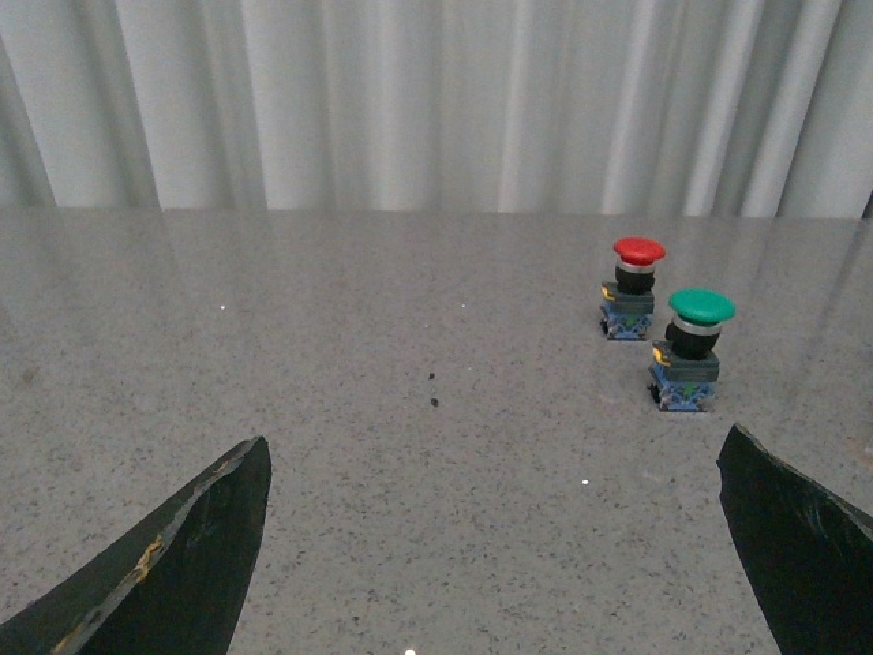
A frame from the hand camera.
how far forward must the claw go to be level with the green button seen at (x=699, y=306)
approx. 8.5 in
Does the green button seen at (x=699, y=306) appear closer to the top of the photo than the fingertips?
yes
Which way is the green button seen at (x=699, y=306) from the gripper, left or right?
right
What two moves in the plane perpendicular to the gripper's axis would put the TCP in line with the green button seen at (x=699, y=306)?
5.9 in right and 3.1 in down
